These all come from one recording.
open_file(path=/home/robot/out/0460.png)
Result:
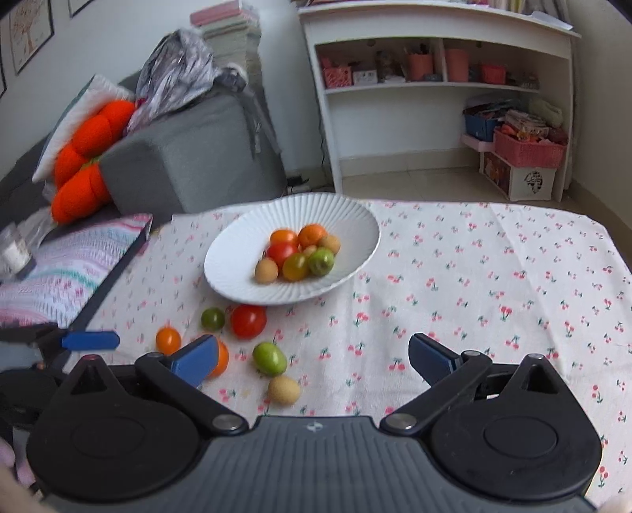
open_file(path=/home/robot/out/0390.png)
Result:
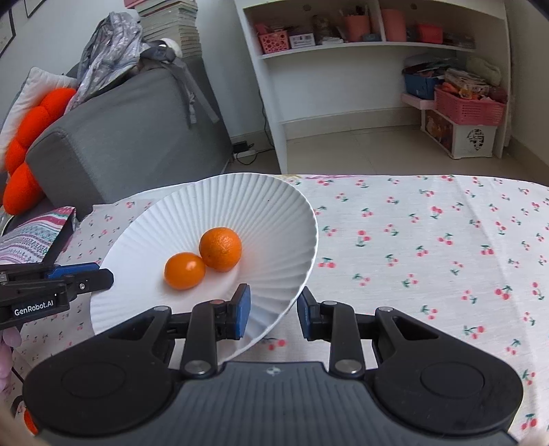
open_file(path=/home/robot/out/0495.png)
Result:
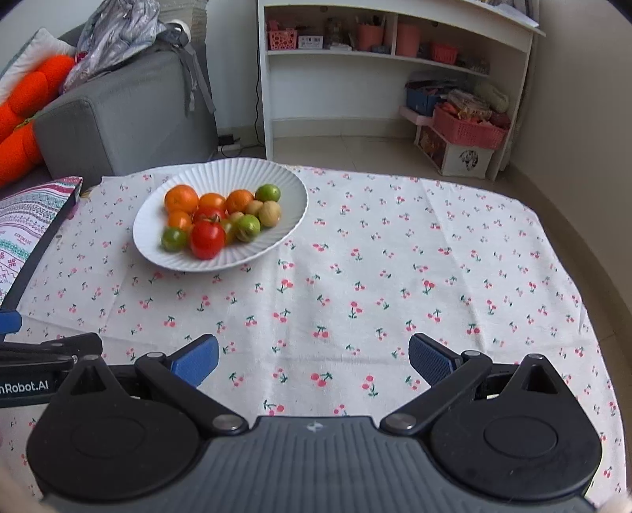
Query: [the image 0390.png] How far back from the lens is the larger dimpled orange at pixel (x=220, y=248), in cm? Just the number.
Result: 20.0
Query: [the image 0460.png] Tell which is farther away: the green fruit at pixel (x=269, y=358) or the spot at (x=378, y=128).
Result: spot at (x=378, y=128)
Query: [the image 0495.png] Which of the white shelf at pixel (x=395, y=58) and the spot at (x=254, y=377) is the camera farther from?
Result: white shelf at pixel (x=395, y=58)
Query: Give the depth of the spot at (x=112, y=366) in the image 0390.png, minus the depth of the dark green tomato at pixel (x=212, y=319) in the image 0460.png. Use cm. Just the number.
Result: -24.8
